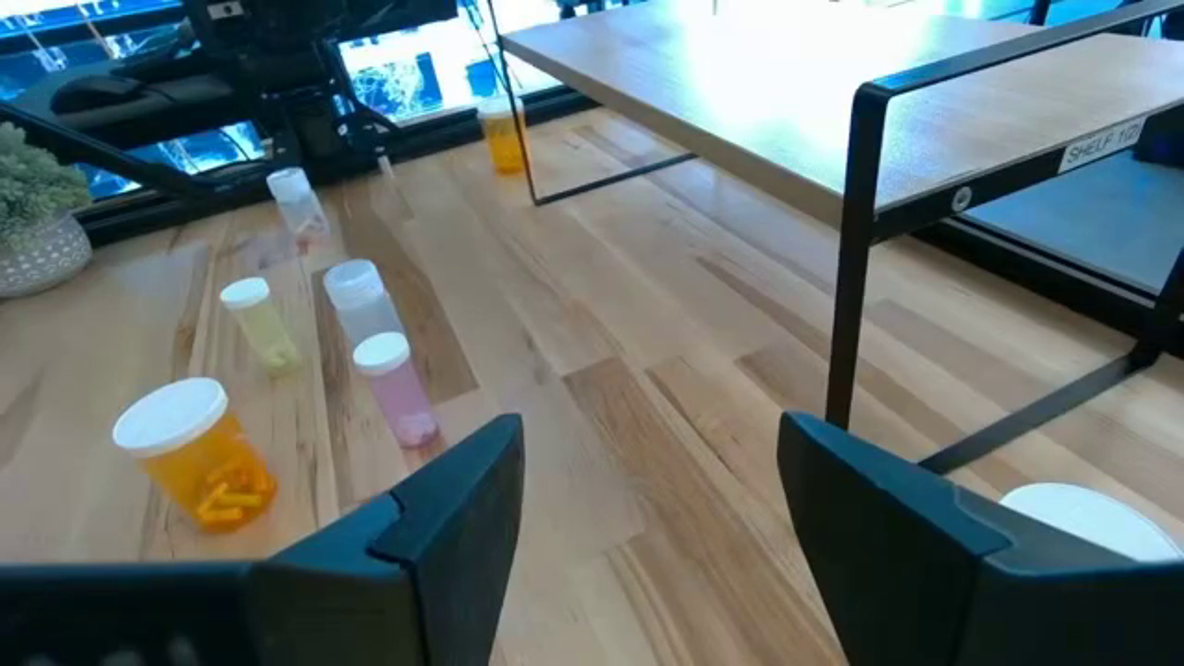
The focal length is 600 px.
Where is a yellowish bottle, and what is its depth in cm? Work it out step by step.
Pixel: (259, 324)
Endpoints: (238, 280), (283, 371)
Size in the image = √((283 − 238)² + (371 − 280)²) = 102 px
True size ≈ 6.5 cm
Depth = focal length × true size ÷ size in the image = 600 × 6.5 ÷ 102 = 38.2 cm
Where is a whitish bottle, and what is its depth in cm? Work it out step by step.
Pixel: (356, 295)
Endpoints: (337, 312), (385, 291)
Size in the image = √((385 − 337)² + (312 − 291)²) = 52 px
True size ≈ 3.1 cm
Depth = focal length × true size ÷ size in the image = 600 × 3.1 ÷ 52 = 35.8 cm
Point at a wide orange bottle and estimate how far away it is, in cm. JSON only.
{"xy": [195, 454], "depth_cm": 26.4}
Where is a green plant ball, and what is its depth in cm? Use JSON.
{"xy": [39, 204], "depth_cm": 51.1}
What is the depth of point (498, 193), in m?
0.590
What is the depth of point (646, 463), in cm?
29.5
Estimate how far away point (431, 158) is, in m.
0.701
